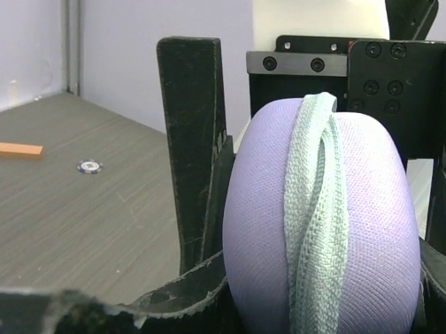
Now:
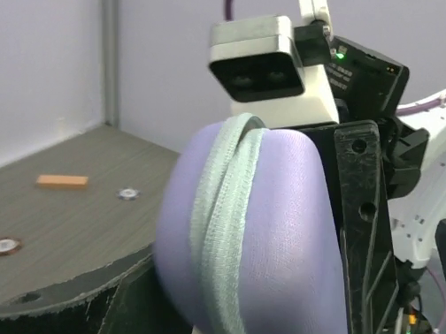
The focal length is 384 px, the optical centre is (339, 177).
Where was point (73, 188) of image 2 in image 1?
[25, 158]
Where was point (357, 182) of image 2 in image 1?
moved
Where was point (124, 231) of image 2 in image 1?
[84, 207]
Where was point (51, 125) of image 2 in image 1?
[2, 87]
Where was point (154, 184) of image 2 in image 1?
[119, 157]
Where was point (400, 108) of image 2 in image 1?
hidden
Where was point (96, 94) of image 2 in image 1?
[56, 57]
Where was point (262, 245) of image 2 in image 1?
moved
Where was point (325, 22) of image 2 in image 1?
moved
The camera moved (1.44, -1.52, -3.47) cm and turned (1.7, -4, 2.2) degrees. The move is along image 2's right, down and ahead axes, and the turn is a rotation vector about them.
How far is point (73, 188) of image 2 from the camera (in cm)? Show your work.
Match in image 1: (25, 158)
Lens distortion: too large to triangulate
Depth ≈ 71.9 cm
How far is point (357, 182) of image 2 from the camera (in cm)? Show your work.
Match in image 1: it moved, so can't triangulate
Depth ≈ 19.3 cm
